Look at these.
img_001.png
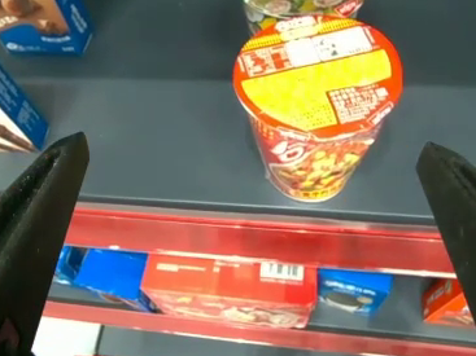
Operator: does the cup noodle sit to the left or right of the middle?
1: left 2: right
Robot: 2
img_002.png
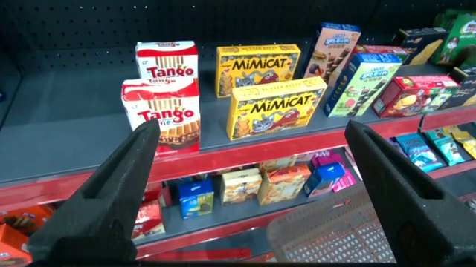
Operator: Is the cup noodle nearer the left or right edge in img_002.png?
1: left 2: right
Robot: 1
